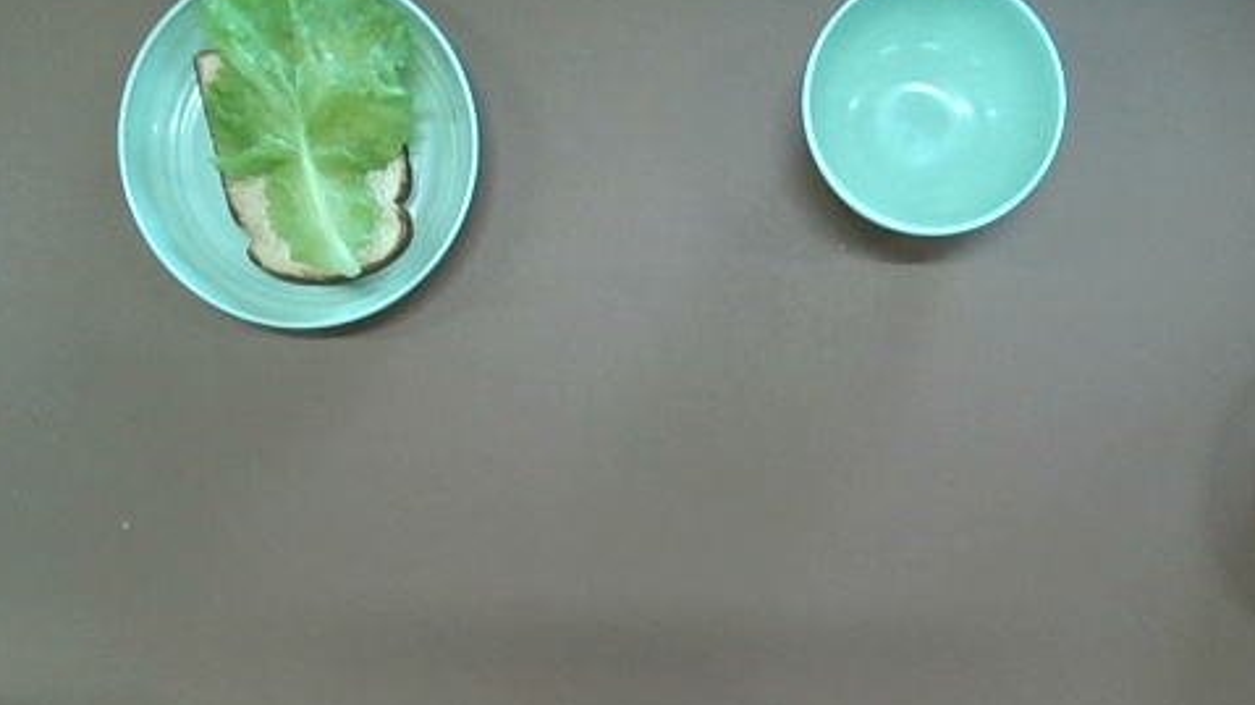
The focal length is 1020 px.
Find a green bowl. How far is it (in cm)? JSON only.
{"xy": [934, 82], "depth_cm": 55.1}
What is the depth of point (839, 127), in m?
0.547
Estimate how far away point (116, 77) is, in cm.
57.7
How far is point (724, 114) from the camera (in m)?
0.570
